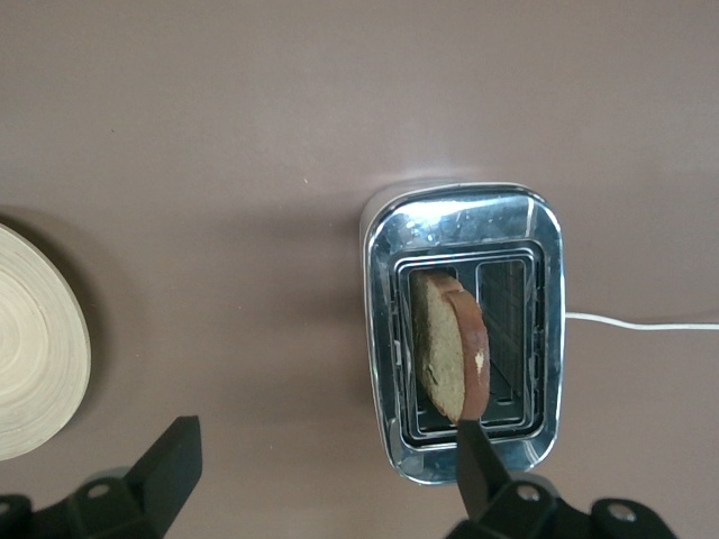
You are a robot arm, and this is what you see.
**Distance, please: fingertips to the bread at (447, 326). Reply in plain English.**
I estimate 6 in.

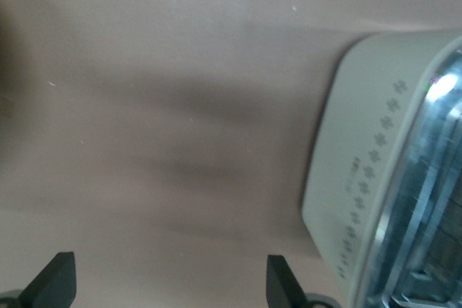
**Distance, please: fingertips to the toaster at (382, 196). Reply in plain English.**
I estimate 6 in.

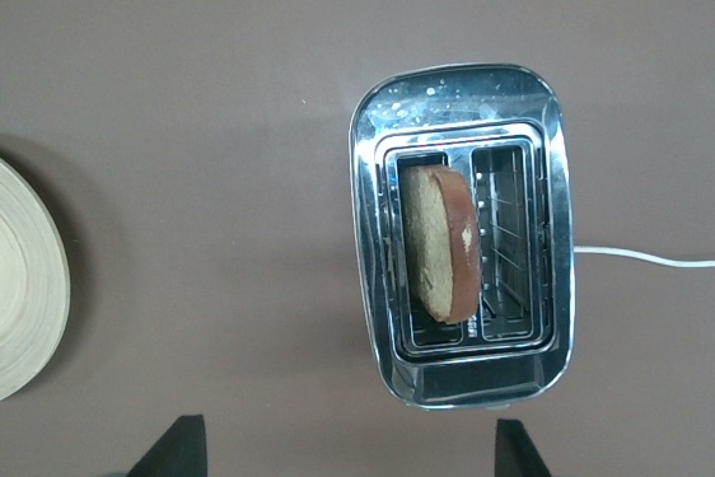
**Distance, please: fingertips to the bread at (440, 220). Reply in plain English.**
I estimate 7 in.

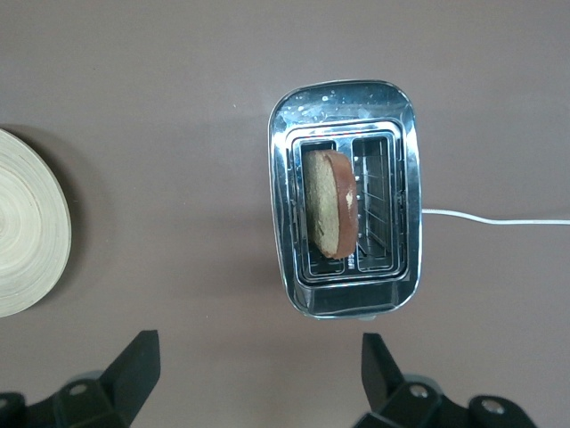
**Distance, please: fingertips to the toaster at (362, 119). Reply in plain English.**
I estimate 10 in.

